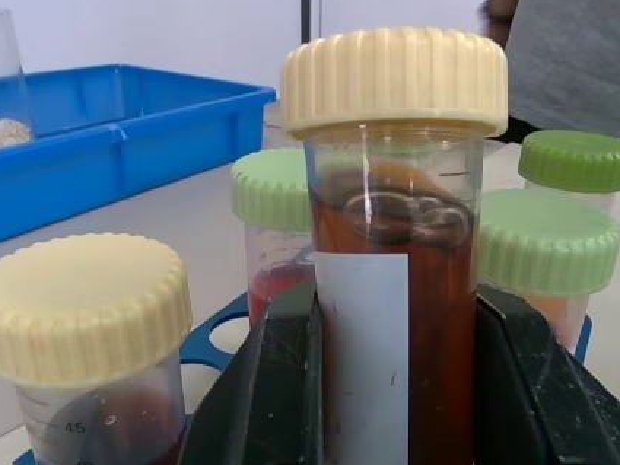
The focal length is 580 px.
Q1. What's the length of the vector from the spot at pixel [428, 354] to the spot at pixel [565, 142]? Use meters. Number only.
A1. 0.131

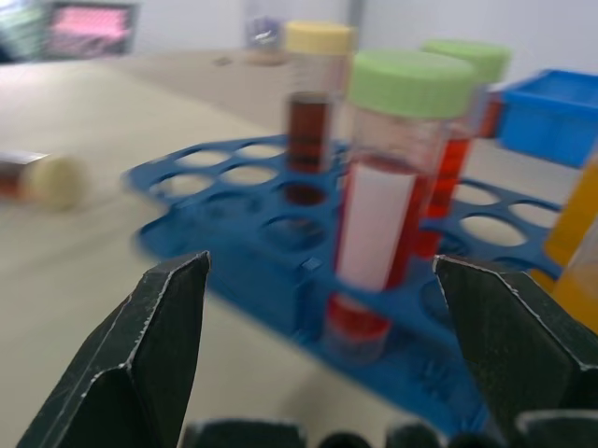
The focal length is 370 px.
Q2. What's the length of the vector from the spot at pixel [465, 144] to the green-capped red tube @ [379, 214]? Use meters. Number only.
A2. 0.071

